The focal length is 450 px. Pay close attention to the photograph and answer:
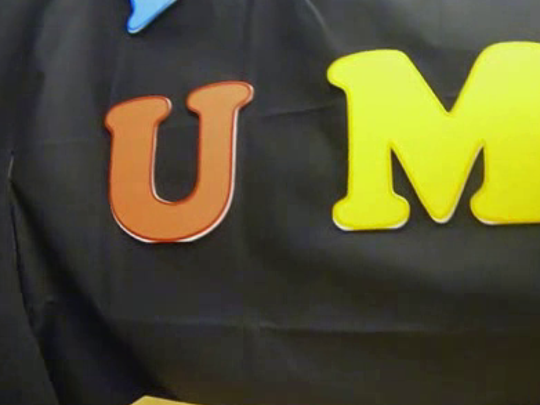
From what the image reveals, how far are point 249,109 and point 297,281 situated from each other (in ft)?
1.00

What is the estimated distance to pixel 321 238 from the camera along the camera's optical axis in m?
0.61

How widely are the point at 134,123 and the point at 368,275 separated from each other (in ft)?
1.71

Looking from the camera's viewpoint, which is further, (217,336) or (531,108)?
(217,336)

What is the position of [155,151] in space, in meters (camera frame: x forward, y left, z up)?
(0.757, 0.206, 0.101)

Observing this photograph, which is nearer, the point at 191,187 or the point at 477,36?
the point at 477,36

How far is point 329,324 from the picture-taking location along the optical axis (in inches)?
24.08

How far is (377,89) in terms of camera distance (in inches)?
23.16

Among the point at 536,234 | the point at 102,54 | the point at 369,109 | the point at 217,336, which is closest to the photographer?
the point at 536,234

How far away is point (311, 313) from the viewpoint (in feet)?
2.05

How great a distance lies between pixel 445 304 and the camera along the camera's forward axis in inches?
21.25

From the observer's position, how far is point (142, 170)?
2.515ft

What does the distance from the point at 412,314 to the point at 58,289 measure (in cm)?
70.6

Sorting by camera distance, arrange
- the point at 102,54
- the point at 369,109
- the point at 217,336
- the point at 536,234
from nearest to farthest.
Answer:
the point at 536,234, the point at 369,109, the point at 217,336, the point at 102,54

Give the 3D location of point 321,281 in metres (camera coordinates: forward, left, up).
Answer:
(0.615, -0.070, -0.126)

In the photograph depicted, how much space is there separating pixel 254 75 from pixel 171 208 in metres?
0.27

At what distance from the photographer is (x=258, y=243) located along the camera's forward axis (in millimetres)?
661

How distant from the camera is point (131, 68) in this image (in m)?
0.81

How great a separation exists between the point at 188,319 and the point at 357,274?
0.31 m

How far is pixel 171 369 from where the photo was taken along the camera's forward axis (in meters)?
0.74

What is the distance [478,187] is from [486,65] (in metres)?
0.20

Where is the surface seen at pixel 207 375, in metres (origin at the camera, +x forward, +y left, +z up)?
(0.707, 0.126, -0.322)

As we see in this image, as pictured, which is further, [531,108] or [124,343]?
[124,343]
